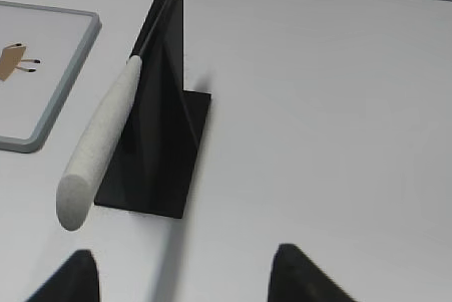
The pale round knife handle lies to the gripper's left.
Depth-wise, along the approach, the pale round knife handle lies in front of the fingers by 0.140 m.
